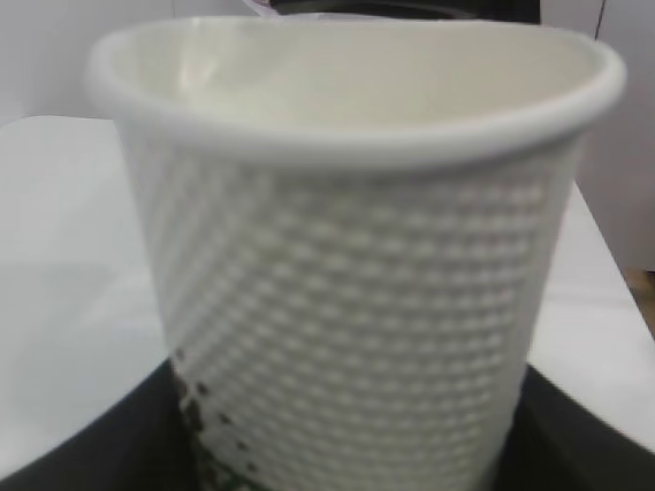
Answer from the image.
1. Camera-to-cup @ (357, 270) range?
That's 0.060 m.
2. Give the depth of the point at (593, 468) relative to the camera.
That's 0.073 m.
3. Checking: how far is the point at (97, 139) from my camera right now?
Somewhere near 0.600 m.
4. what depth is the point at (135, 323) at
It's about 0.323 m away.
